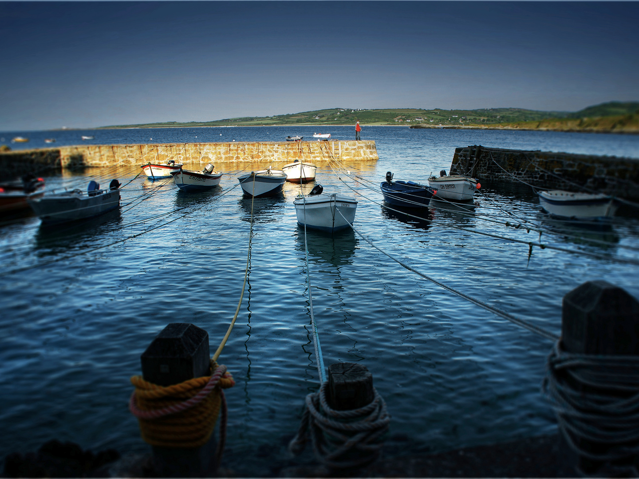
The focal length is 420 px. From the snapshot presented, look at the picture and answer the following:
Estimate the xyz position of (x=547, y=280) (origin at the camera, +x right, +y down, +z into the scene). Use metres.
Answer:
(5.16, 0.94, 9.52)

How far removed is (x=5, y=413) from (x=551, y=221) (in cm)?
767

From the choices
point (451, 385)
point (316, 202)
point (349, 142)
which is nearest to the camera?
point (451, 385)

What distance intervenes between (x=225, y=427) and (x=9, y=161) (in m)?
3.66

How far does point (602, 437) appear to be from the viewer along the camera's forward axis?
275 cm

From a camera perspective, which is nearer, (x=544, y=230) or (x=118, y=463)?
(x=118, y=463)

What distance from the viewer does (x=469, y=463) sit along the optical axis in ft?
11.7

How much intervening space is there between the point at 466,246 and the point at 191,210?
13897mm

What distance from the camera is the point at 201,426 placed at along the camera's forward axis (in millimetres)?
3446

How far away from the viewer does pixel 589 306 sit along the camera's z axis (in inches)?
108

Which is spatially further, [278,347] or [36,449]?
[278,347]

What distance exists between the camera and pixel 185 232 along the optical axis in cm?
1610

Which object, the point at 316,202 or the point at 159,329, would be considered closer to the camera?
the point at 159,329

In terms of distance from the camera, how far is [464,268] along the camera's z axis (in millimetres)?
11006

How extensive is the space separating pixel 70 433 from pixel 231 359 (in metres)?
2.34

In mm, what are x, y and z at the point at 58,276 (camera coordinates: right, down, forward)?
(-5639, 790, 9187)

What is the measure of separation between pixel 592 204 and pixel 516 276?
5.98m

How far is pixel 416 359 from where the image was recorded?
6412mm

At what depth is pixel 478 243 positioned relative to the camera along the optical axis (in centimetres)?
1374

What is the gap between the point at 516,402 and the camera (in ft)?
16.9

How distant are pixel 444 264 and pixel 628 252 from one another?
24.7 ft

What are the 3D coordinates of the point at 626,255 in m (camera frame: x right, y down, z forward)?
(2.86, 0.15, 3.91)

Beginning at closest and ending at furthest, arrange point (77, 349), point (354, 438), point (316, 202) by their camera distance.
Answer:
point (354, 438) → point (77, 349) → point (316, 202)
